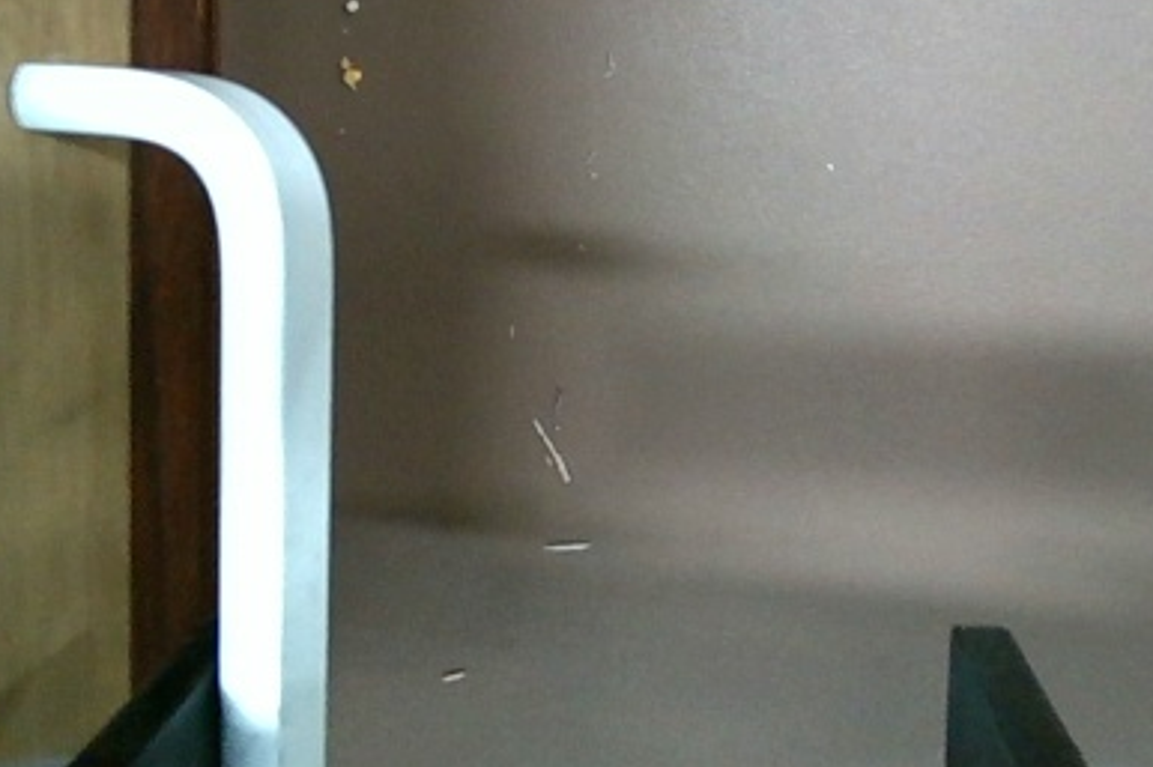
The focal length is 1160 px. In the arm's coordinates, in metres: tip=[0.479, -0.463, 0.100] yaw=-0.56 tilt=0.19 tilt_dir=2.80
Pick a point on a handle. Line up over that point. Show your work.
Handle: at (219, 126)
Spot straight below the gripper: (728, 417)
Gap right in the image ≈ -0.036 m
Gap up in the image ≈ 0.076 m
Image right, in the arm's axes = (cos(yaw), sin(yaw)) = (cos(-0.56), sin(-0.56)) = (0.847, -0.531)
Image up, in the arm's axes = (-sin(yaw), cos(yaw)) = (0.531, 0.847)
Move = gap right * image right + gap up * image up = -0.036 * (0.847, -0.531) + 0.076 * (0.531, 0.847) = (0.010, 0.083) m
Goal = tip + move = (0.479, -0.463) + (0.010, 0.083) = (0.489, -0.380) m
Length of the move = sqrt(0.010^2 + 0.083^2) = 0.084 m
Lined up before the move (within 0.02 m)? 0.084 >= 0.02, so no
